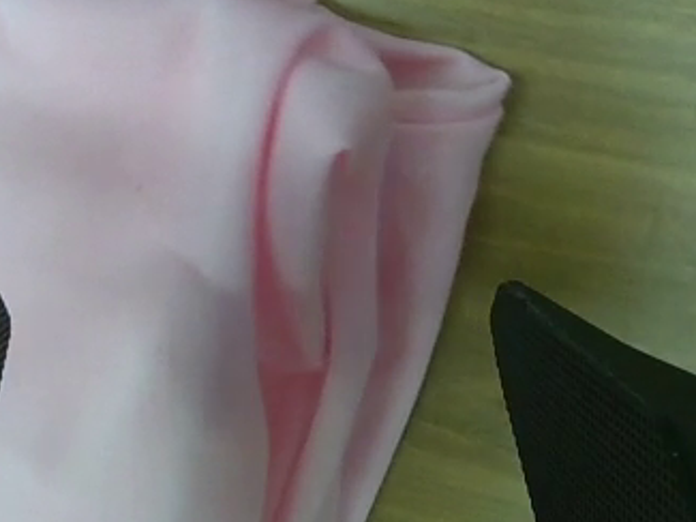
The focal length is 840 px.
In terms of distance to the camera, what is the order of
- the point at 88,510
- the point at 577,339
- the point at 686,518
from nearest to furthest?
1. the point at 686,518
2. the point at 577,339
3. the point at 88,510

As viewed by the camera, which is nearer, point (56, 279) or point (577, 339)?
point (577, 339)

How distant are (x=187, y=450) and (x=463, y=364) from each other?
6.7 cm

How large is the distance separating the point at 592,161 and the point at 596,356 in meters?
0.09

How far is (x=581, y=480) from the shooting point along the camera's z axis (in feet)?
0.37

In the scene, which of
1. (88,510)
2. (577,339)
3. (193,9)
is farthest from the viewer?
(88,510)

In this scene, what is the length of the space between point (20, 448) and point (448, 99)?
13.1 cm

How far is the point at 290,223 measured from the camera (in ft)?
0.57

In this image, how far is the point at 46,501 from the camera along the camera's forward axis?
20.2 centimetres

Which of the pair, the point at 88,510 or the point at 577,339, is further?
the point at 88,510

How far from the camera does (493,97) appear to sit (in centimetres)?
18.6

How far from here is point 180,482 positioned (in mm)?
191

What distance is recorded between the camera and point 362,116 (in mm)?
169

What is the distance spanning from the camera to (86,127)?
0.18 meters

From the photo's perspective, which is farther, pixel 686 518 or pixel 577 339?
pixel 577 339

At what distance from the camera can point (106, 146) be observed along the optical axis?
0.609 ft

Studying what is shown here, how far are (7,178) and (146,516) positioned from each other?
85mm

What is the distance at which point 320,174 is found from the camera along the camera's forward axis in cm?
16.9

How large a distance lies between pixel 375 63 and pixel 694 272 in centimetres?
8.3

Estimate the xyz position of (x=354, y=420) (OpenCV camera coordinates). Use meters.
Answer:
(0.001, 0.037, 0.199)

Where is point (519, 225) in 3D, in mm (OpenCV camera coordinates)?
(38, -8, 194)

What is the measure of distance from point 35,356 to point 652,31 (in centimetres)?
15.7

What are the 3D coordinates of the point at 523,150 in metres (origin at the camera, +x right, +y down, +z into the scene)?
(0.039, -0.025, 0.190)
